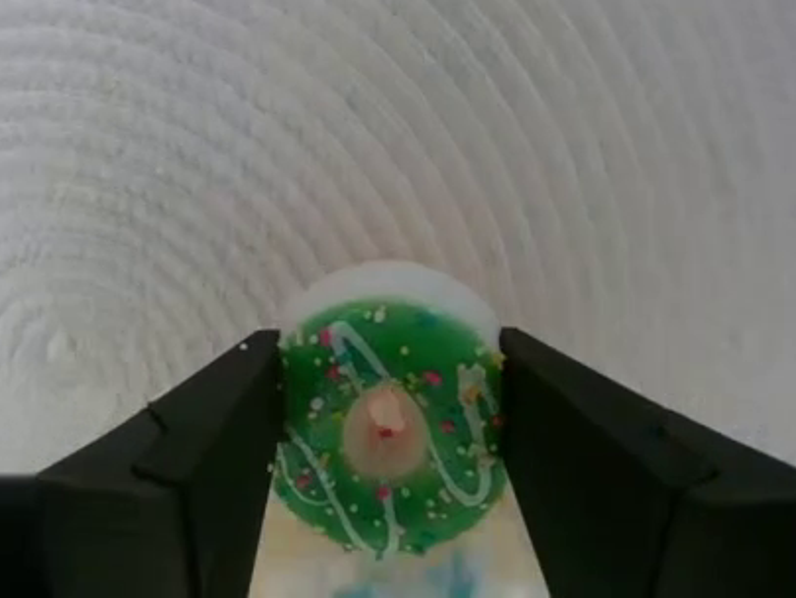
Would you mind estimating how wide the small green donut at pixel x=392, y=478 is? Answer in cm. 3.1 centimetres
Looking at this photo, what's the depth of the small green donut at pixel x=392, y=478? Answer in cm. Around 9.5 centimetres.
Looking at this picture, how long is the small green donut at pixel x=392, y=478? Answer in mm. About 45 millimetres, I think.
